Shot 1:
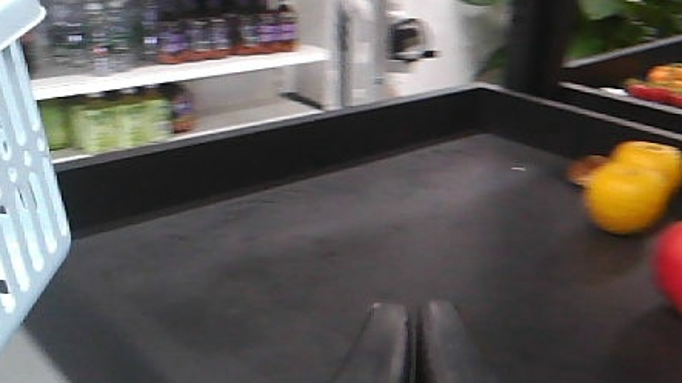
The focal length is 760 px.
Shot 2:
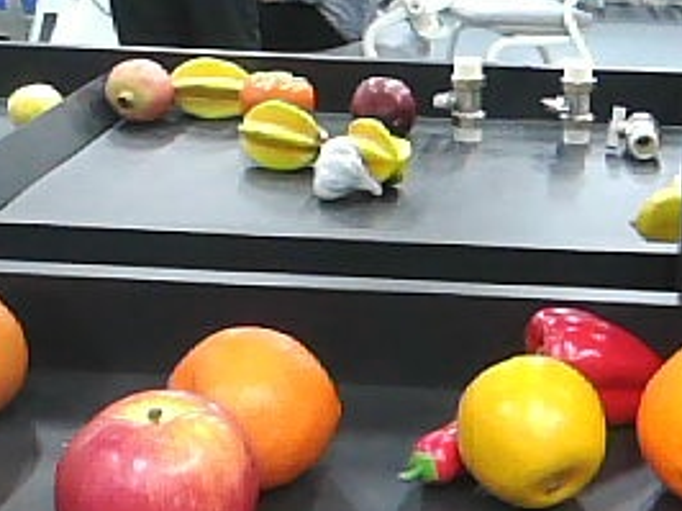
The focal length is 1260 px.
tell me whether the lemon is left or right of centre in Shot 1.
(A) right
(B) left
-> A
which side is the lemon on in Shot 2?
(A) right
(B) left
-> A
